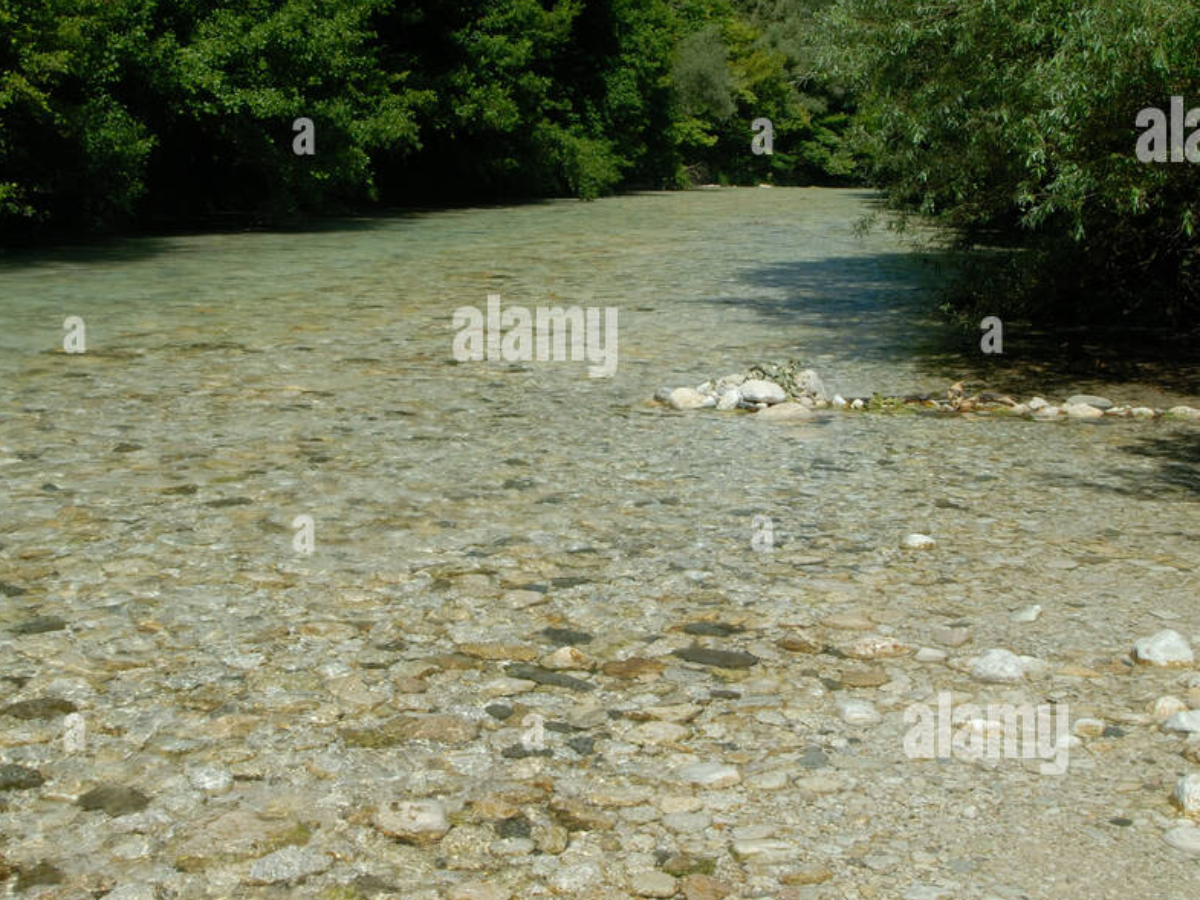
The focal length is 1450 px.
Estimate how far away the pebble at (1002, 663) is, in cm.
489.1
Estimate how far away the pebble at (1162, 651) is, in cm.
500.0
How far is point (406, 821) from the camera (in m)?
3.90
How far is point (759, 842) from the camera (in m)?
3.76
